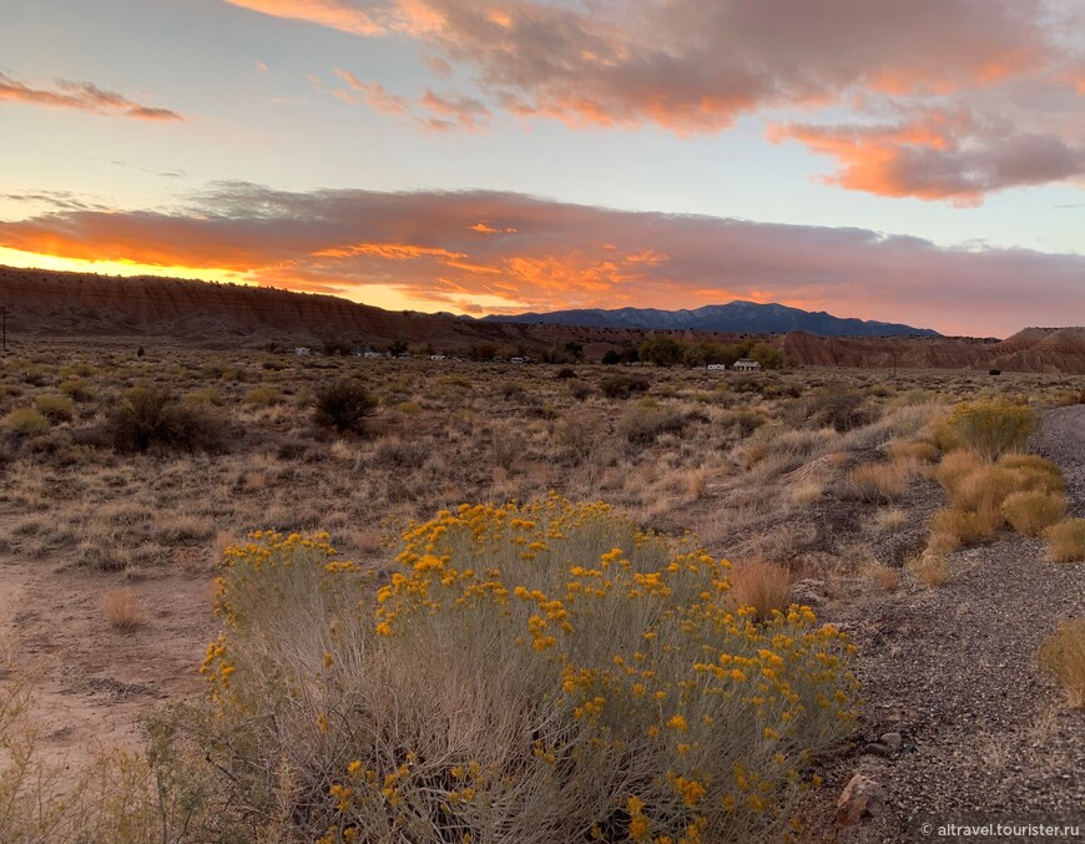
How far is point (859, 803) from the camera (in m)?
3.60
